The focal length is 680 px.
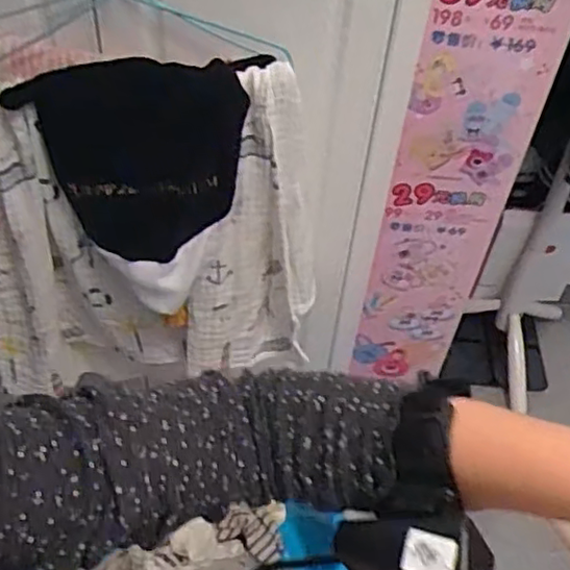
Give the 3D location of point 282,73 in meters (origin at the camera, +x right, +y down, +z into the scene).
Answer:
(-0.002, -0.262, 0.856)

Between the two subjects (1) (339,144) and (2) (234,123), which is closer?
(2) (234,123)

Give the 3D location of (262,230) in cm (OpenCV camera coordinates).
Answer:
(-3.4, -8.0, 101.8)

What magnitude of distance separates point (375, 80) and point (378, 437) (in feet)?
2.960

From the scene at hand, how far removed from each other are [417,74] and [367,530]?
0.940 m

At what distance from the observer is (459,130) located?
1196mm

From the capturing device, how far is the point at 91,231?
987 mm

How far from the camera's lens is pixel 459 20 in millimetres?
1058

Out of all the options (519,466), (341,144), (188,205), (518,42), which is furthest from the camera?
(341,144)

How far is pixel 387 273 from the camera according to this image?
1.455 meters

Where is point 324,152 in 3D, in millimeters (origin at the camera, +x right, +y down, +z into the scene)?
(73, -241, 1254)

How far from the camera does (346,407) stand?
0.338 m

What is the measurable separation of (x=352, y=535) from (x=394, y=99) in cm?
92.1

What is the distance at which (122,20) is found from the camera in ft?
2.796

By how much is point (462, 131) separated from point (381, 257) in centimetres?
32.7

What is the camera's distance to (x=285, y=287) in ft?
3.568

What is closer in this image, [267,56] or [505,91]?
[267,56]

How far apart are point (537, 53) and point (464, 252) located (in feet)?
1.422

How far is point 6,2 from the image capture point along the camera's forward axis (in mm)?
863

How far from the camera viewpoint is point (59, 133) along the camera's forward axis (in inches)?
35.52

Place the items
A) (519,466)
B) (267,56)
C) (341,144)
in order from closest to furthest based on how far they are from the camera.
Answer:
(519,466), (267,56), (341,144)

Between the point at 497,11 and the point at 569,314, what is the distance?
47.05 inches

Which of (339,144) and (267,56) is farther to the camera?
(339,144)
